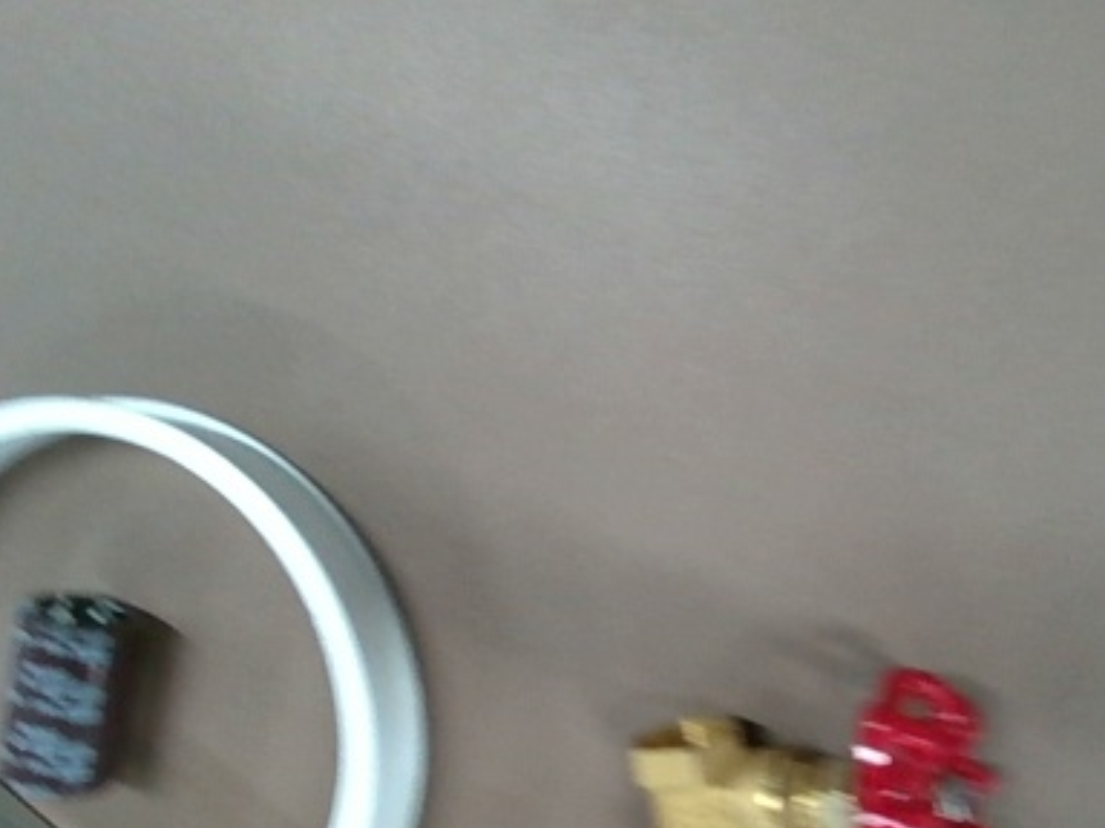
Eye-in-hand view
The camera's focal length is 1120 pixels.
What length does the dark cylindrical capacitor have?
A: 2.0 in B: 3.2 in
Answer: A
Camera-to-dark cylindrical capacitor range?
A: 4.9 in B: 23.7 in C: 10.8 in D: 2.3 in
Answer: C
